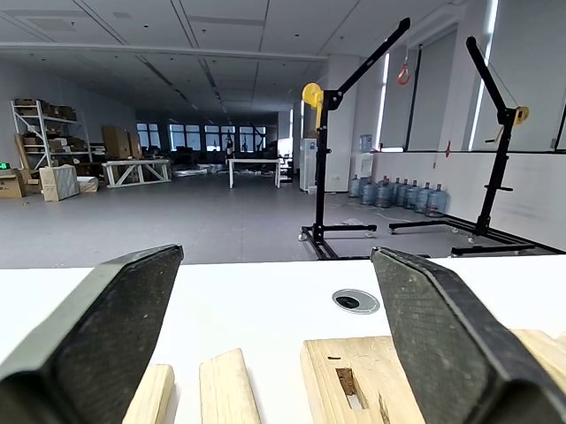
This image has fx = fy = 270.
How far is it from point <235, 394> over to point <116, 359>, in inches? 6.1 in
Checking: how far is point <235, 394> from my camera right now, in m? 0.189 m
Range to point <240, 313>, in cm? 32.2 cm
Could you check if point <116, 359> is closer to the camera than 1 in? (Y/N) N
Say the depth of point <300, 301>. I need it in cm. 34.7 cm
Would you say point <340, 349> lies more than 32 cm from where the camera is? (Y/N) N
